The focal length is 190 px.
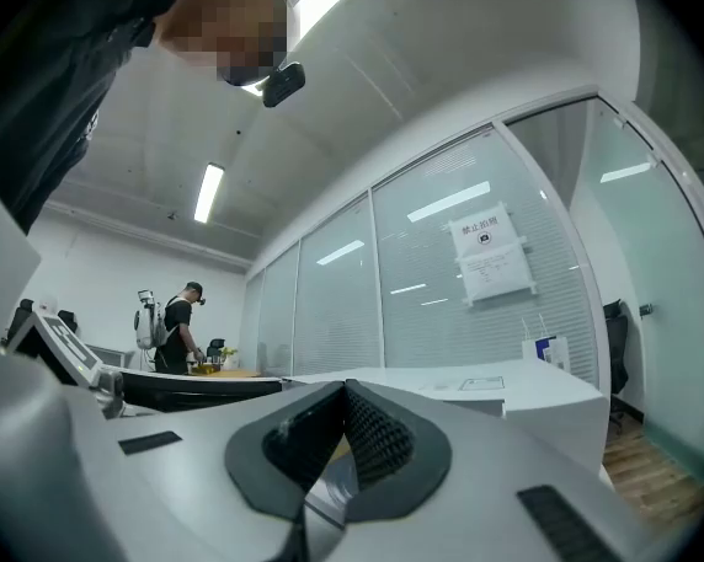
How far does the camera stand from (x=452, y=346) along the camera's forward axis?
85.0 cm

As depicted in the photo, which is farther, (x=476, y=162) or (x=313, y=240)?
(x=313, y=240)

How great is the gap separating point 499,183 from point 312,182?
2.326m

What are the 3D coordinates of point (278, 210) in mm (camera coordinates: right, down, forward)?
(-1318, -1284, 3148)

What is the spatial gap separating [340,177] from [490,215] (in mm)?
1661

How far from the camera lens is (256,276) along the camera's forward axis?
3.189 metres

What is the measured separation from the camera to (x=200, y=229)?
9.974 feet

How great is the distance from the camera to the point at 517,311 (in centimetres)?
68.2

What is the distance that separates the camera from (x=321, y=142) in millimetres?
2119

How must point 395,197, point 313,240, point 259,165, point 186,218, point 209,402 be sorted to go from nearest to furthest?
point 209,402, point 395,197, point 313,240, point 259,165, point 186,218

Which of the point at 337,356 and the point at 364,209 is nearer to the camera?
the point at 337,356

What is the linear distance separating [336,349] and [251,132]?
2850 mm

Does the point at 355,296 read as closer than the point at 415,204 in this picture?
No

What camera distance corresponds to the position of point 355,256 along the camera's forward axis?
4.946 ft

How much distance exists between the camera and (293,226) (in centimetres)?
250.3

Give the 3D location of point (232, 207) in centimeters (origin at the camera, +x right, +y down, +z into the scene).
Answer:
(-225.2, -142.1, 303.9)

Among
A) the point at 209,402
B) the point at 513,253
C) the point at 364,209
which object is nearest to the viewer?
the point at 209,402

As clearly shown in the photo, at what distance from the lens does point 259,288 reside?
2.963m

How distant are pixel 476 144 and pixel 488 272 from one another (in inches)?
35.52

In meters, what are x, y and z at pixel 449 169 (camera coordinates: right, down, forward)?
(0.659, -0.756, 1.082)

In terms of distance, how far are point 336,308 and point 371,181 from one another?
1.182 meters

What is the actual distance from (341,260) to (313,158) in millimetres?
1752

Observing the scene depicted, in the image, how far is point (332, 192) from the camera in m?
2.019
